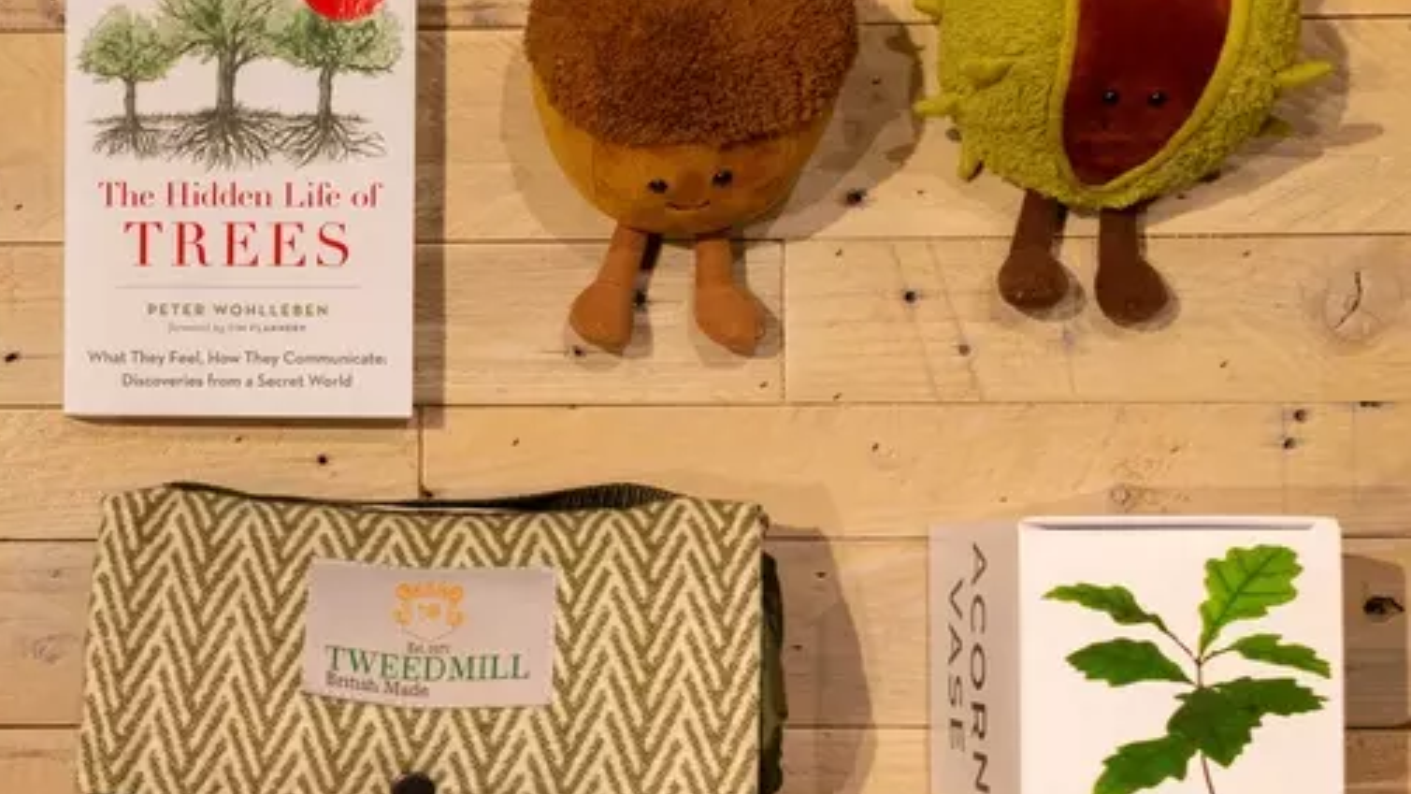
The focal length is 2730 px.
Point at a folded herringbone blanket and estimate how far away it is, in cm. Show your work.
Pixel: (430, 666)
Edge pixels: (88, 666), (778, 666)
Size in pixels = 778 - 88 = 690 px
Real size ≈ 26.3 cm
Distance from the camera = focal length · real size / size in pixels = 2730 · 26.3 / 690 = 104.1 cm
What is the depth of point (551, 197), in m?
1.091
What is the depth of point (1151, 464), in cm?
108.0
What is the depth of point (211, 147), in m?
1.066
